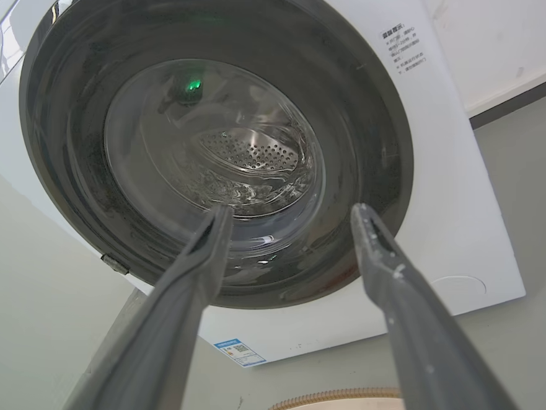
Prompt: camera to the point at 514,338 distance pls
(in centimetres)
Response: 47.0 centimetres

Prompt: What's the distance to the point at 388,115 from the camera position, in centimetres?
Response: 28.9 centimetres

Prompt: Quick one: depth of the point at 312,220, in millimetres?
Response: 431 millimetres

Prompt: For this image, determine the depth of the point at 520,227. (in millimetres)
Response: 592 millimetres

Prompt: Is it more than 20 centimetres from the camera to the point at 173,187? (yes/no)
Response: Yes

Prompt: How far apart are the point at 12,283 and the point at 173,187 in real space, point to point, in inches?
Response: 42.7 inches

